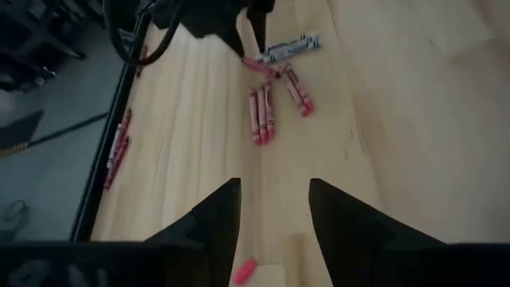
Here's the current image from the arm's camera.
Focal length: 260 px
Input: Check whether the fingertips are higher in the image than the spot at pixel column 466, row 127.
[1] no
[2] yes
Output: 1
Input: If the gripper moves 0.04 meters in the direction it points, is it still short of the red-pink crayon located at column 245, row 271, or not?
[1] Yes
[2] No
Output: 1
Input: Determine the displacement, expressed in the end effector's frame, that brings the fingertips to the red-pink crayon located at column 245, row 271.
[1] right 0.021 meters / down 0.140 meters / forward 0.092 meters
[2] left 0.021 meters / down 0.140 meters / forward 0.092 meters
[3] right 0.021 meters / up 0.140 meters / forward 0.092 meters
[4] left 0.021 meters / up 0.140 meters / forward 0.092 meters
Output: 2
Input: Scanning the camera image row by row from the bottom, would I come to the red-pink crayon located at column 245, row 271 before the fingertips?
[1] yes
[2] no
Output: 1
